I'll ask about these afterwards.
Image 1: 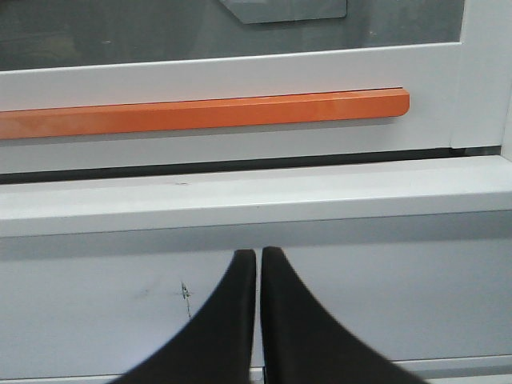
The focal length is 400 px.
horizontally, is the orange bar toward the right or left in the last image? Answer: right
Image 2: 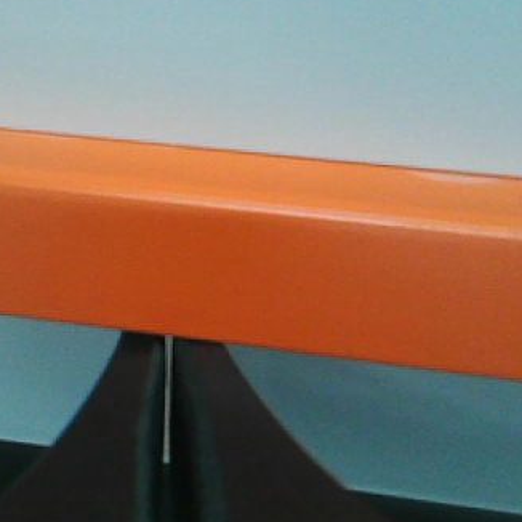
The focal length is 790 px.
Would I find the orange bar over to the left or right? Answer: left
